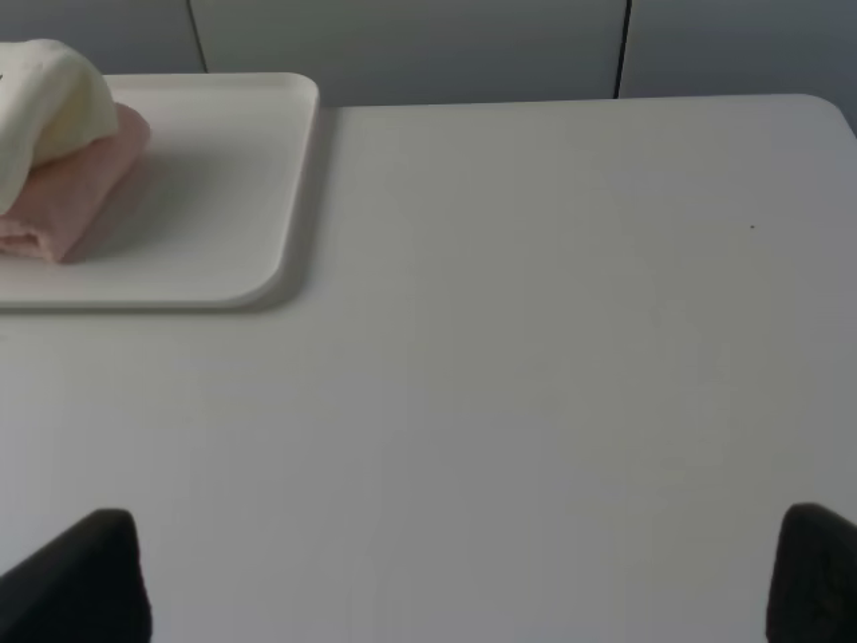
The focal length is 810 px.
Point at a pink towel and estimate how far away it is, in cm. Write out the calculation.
Pixel: (60, 200)
Endpoints: (20, 255), (125, 106)
Apparent span = √((125 - 20)² + (255 - 106)²) = 182 px
True span ≈ 11.2 cm
Distance = focal length · true span / apparent span = 810 · 11.2 / 182 = 49.8 cm
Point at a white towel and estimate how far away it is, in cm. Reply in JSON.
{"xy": [58, 107], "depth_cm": 45.8}
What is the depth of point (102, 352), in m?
0.453
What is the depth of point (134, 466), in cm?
40.7
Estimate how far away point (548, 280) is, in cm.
48.2
